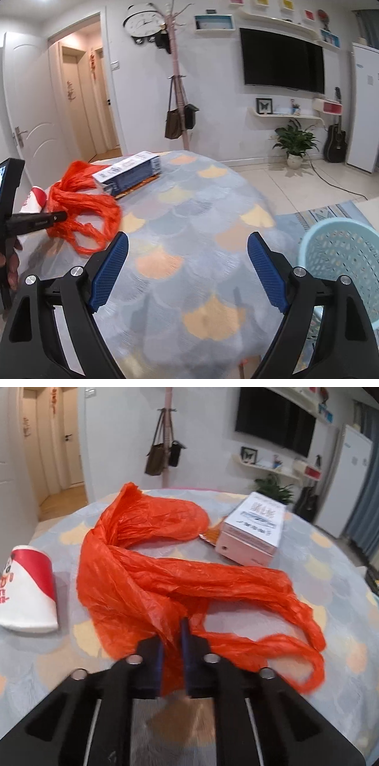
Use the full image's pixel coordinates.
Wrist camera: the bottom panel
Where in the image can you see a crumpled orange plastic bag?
[162,568]

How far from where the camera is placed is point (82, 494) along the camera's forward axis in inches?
78.04

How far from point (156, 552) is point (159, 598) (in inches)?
3.55

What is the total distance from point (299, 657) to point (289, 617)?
0.131 feet

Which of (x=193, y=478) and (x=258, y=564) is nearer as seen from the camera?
(x=258, y=564)

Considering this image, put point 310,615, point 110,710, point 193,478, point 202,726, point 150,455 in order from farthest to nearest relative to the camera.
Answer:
1. point 193,478
2. point 150,455
3. point 310,615
4. point 202,726
5. point 110,710

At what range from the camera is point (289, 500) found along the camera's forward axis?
1615mm

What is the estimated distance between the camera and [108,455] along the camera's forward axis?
112.9 centimetres

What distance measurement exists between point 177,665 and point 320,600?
0.182m

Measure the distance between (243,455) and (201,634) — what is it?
72.28 inches

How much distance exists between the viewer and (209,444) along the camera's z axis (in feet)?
4.191

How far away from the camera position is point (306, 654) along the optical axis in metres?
0.121

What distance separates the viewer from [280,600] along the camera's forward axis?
0.476ft

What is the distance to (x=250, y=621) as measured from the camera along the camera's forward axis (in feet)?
0.486

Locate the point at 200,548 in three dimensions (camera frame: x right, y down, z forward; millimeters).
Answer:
(12, -31, 203)

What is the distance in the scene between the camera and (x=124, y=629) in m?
0.120

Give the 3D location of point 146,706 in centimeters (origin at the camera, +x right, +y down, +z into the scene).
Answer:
(-2.7, 8.7, 9.5)

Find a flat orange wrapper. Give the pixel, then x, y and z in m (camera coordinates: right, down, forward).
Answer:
[210, 534], at (0.027, -0.051, 0.215)

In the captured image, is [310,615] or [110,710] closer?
[110,710]
